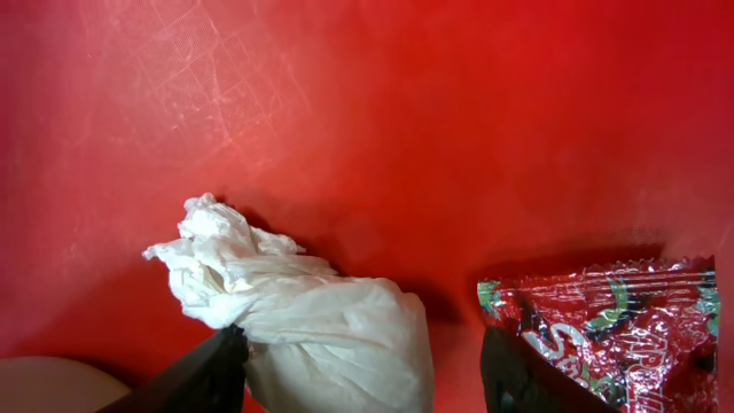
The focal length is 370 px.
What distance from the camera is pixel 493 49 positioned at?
9.9 cm

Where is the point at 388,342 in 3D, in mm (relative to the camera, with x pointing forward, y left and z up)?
(88, -6, -32)

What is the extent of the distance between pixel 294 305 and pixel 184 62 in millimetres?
79

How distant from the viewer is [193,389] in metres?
0.067

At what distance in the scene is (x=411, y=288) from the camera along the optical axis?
0.108 metres

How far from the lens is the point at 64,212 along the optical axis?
0.391 ft

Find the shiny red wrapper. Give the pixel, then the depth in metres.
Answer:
(607, 321), 0.095 metres

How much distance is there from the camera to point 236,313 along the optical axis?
9.3cm

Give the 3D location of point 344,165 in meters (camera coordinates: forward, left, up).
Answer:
(0.107, 0.005, 0.011)

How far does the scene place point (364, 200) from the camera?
10.7cm

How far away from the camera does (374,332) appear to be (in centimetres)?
8.9

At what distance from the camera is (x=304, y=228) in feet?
0.361

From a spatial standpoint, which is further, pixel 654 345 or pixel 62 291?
pixel 62 291

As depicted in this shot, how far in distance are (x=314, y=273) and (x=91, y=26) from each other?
101mm

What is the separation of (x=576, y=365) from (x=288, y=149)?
98 mm

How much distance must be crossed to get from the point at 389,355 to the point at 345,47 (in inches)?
3.21

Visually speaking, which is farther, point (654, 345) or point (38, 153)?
point (38, 153)

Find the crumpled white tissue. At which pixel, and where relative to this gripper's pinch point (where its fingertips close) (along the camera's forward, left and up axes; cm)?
(310, 321), offset (-0.5, 1.3, 0.7)
